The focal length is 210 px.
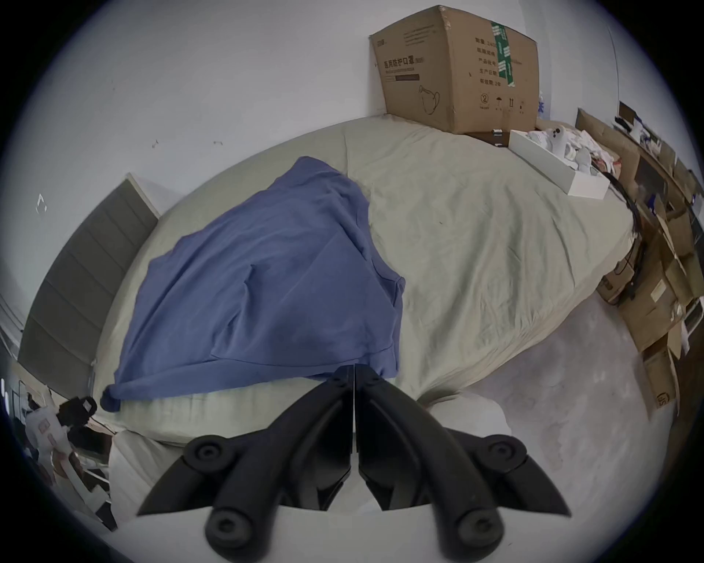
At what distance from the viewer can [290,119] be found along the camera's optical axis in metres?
0.830

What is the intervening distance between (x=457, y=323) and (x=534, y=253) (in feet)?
0.569

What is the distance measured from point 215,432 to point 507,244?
17.80 inches

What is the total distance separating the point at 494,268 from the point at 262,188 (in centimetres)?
57.5

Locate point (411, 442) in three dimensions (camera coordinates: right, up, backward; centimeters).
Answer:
(1.9, -5.0, -5.1)

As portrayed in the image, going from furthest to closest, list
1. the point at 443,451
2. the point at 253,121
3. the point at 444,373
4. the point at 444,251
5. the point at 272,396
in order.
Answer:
the point at 253,121, the point at 444,251, the point at 272,396, the point at 444,373, the point at 443,451

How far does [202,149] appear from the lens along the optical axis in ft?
2.527

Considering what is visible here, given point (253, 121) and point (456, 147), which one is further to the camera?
point (253, 121)

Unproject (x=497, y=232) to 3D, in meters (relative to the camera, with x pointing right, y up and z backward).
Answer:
(0.214, 0.073, -0.254)

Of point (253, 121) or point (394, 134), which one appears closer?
point (394, 134)

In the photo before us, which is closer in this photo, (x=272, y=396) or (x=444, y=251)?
(x=272, y=396)

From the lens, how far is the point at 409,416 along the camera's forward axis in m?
0.063

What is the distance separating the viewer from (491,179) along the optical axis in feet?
1.106

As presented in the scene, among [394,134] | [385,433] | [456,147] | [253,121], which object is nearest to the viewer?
[385,433]

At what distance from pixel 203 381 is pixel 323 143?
2.641 ft

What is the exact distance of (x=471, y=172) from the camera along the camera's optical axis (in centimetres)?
36.2

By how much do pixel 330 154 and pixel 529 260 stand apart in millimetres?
582

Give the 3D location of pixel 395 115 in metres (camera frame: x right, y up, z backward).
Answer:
(0.223, 0.850, -0.831)

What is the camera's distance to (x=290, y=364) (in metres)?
0.198

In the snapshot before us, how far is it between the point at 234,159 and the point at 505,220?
121.1cm

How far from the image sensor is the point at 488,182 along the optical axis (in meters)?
0.332

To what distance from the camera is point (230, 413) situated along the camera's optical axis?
0.185 meters

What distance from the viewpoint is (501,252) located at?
0.233m
